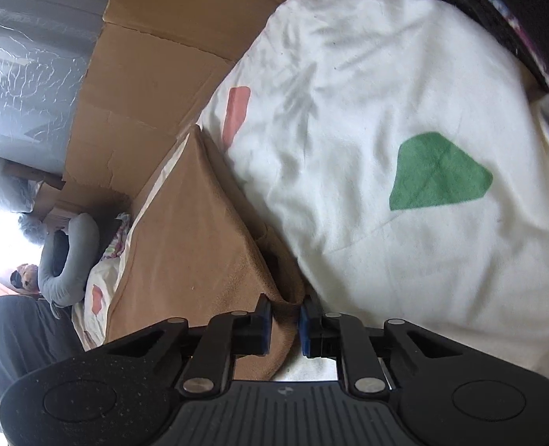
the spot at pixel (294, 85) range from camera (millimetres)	231
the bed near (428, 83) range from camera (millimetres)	128
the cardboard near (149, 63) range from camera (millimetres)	370
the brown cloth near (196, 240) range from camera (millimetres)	284
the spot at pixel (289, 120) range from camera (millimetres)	224
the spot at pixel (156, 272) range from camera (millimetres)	358
